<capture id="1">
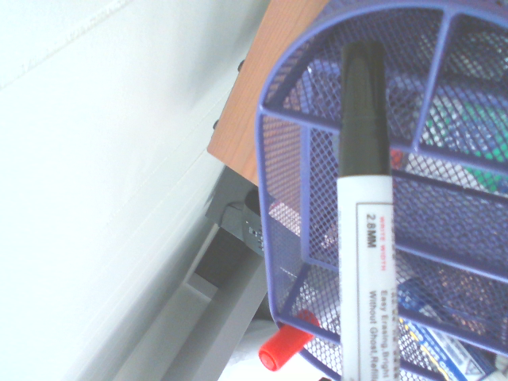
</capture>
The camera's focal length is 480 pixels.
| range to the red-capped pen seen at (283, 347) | 24.4 centimeters |
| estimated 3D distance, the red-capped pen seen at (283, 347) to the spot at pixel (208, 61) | 19.9 centimeters |
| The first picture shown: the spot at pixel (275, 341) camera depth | 24.5 centimeters |
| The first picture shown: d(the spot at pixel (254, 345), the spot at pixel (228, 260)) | 82.4 centimeters |
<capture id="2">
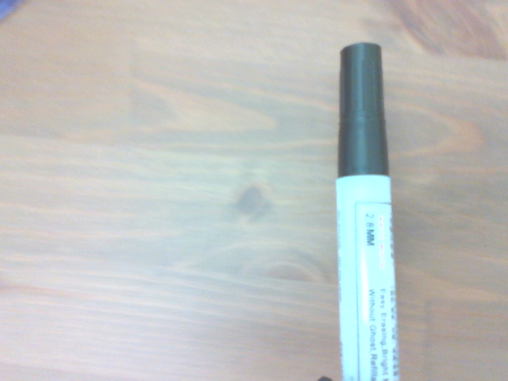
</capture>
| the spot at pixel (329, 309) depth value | 18.4 centimeters |
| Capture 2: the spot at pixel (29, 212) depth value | 19.1 centimeters |
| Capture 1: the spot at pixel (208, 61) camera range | 33.7 centimeters |
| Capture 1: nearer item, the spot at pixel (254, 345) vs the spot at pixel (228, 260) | The spot at pixel (254, 345) |
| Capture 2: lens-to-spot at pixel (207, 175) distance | 18.8 centimeters |
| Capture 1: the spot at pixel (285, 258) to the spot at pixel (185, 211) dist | 51.1 centimeters |
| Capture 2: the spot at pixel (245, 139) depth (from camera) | 18.8 centimeters |
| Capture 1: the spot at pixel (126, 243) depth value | 47.6 centimeters |
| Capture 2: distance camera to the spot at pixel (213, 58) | 19.0 centimeters |
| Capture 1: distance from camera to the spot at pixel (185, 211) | 73.9 centimeters |
